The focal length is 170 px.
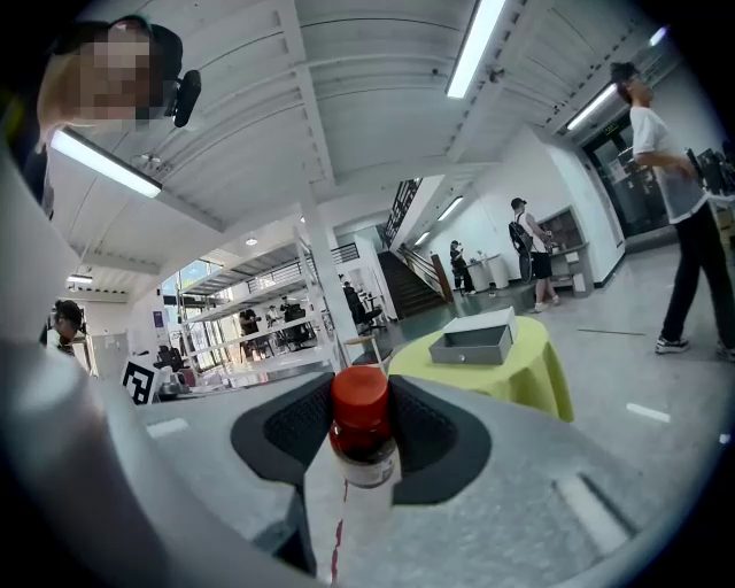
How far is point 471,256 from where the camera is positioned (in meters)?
4.397

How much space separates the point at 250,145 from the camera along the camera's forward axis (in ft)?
4.353

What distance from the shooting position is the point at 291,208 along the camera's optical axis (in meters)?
2.334

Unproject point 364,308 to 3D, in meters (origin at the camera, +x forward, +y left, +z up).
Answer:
(3.750, 0.005, -0.394)

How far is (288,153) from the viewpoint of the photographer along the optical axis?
5.427ft

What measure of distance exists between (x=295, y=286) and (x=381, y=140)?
7.265 feet

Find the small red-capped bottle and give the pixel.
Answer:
(362, 428)

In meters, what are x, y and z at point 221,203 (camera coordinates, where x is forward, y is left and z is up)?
(1.913, 2.051, 1.235)

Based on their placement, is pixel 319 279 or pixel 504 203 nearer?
pixel 319 279

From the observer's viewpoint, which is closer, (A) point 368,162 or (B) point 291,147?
(B) point 291,147

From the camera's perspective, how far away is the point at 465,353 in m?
0.449

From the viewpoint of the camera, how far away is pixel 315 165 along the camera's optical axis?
2012 millimetres

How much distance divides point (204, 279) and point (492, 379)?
108.09 inches

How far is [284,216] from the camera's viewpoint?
2.421 m

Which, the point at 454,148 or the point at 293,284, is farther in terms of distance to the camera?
the point at 454,148

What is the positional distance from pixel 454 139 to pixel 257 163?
2.822 meters

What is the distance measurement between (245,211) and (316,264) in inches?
60.82

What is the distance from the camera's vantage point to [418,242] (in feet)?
18.118
